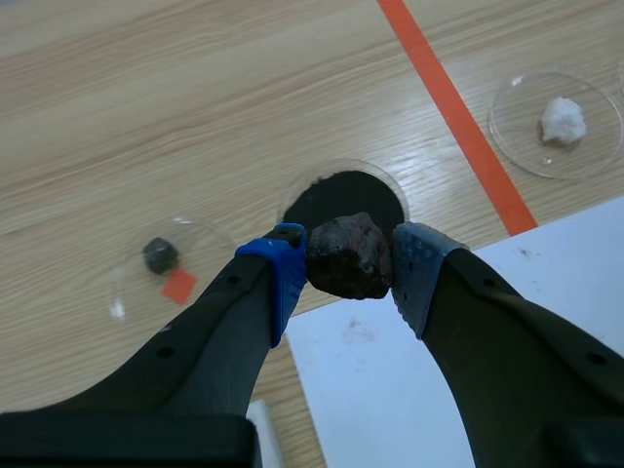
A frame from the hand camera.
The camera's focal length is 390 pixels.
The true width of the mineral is 0.031 m.
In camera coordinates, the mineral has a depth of 0.129 m.
